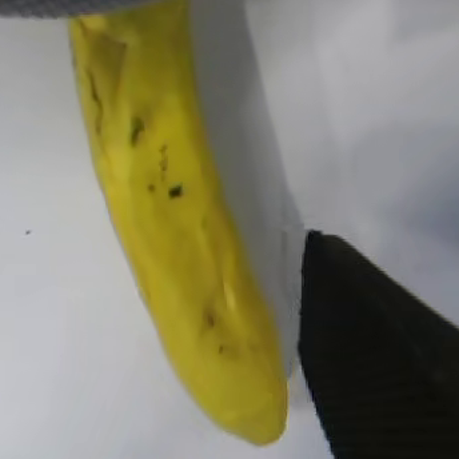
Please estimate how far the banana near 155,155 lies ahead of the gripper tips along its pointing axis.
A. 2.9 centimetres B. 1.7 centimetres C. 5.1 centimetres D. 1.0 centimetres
C
